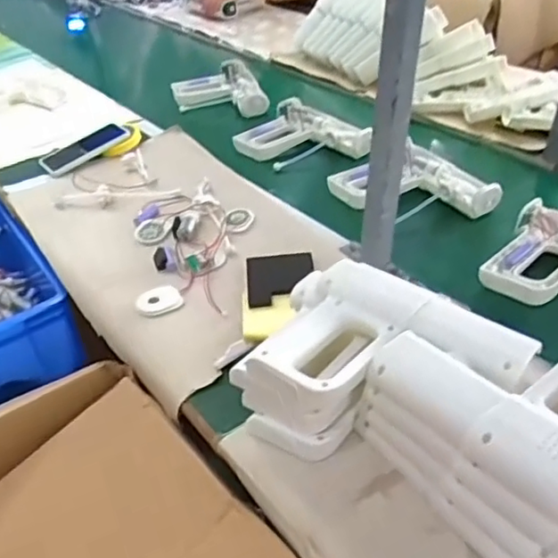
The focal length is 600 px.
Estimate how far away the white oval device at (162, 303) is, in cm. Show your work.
Opposite edges: (136, 310), (181, 293)
Real size ≈ 6.1 cm
Apparent size = √((181 − 136)² + (310 − 293)²) = 48 px
Depth = focal length × real size ÷ apparent size = 600 × 6.1 ÷ 48 = 76.2 cm
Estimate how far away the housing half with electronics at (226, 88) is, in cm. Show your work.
Opposite edges: (172, 94), (267, 95)
Real size ≈ 21.0 cm
Apparent size = √((267 − 172)² + (95 − 94)²) = 95 px
Depth = focal length × real size ÷ apparent size = 600 × 21.0 ÷ 95 = 132.6 cm
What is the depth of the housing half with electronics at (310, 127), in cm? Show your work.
Opposite edges: (233, 136), (372, 133)
Real size ≈ 26.1 cm
Apparent size = √((372 − 233)² + (136 − 133)²) = 139 px
Depth = focal length × real size ÷ apparent size = 600 × 26.1 ÷ 139 = 112.7 cm
